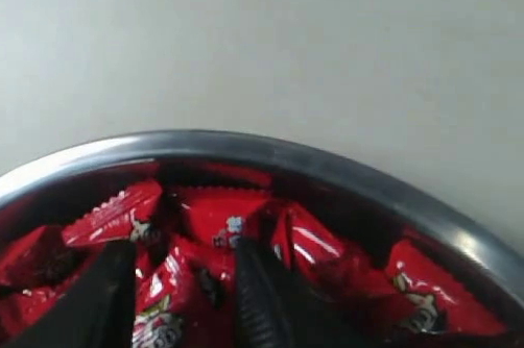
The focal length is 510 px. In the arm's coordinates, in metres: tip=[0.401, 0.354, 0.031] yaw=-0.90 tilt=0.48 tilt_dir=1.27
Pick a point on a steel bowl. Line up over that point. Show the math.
Steel bowl: pixel (370, 206)
Going straight down, the gripper lands at: (209, 256)
Error right in the image ≈ 0.041 m
Error up in the image ≈ 0.017 m
Image right, in the arm's axes = (cos(yaw), sin(yaw)) = (cos(-0.90), sin(-0.90)) = (0.622, -0.783)
Image up, in the arm's axes = (-sin(yaw), cos(yaw)) = (0.783, 0.622)
Move = error right × image right + error up × image up = 0.041 × (0.622, -0.783) + 0.017 × (0.783, 0.622) = (0.039, -0.022) m
Goal = tip + move = (0.401, 0.354) + (0.039, -0.022) = (0.440, 0.332) m
Length of the move = √(0.039² + (-0.022)²) = 0.045 m
Lined up before moving (within 0.02 m)? 0.045 ≥ 0.02, so no
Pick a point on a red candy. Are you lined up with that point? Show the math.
Red candy: pixel (448, 308)
Going straight down, the gripper lands at: (209, 256)
Error right in the image ≈ 0.061 m
Error up in the image ≈ -0.009 m
Image right, in the arm's axes = (cos(yaw), sin(yaw)) = (cos(-0.90), sin(-0.90)) = (0.622, -0.783)
Image up, in the arm's axes = (-sin(yaw), cos(yaw)) = (0.783, 0.622)
Move = error right × image right + error up × image up = 0.061 × (0.622, -0.783) + (-0.009) × (0.783, 0.622) = (0.031, -0.053) m
Goal = tip + move = (0.401, 0.354) + (0.031, -0.053) = (0.432, 0.301) m
Length of the move = √(0.031² + (-0.053)²) = 0.061 m
Lined up (within 0.02 m)? 0.061 ≥ 0.02, so no
